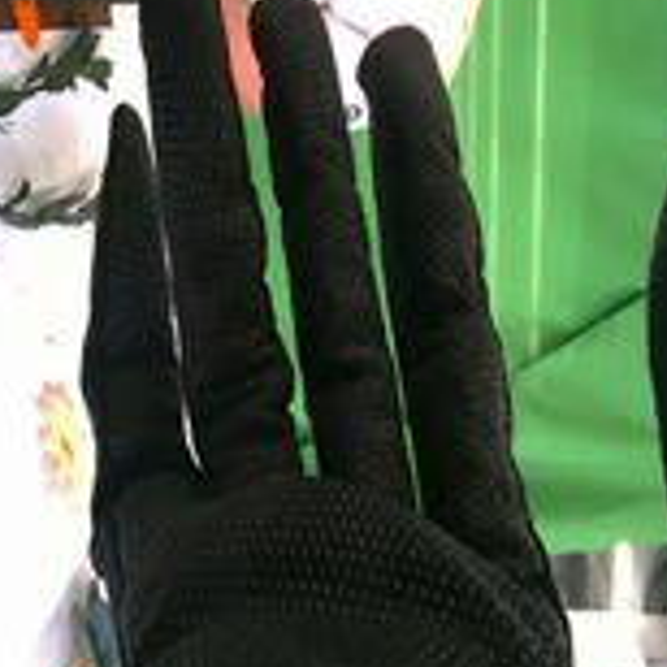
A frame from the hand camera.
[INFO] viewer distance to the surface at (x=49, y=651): 22.7 cm
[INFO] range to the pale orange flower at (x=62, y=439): 23.2 cm
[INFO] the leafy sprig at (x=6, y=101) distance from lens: 19.7 cm
